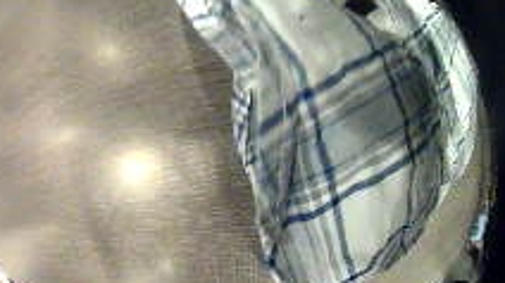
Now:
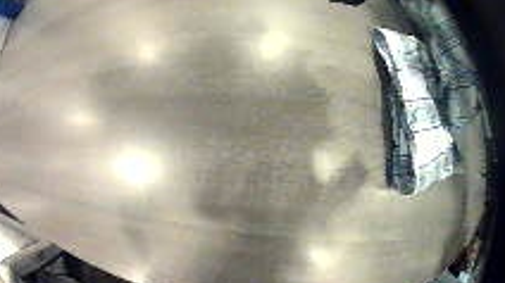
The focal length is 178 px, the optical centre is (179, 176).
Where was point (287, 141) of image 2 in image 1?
[108, 230]
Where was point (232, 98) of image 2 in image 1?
[49, 187]
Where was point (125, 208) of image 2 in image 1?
[44, 277]
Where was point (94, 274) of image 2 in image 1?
out of view
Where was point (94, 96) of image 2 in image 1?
out of view
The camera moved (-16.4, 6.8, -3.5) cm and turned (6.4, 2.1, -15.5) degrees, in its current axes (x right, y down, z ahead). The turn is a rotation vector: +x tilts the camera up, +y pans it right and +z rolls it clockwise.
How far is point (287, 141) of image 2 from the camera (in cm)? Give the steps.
In image 1: (108, 230)
Lens distortion: too large to triangulate
Estimated depth ≈ 14.7 cm
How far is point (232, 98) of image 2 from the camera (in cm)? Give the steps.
In image 1: (49, 187)
Lens distortion: too large to triangulate
Estimated depth ≈ 15.9 cm
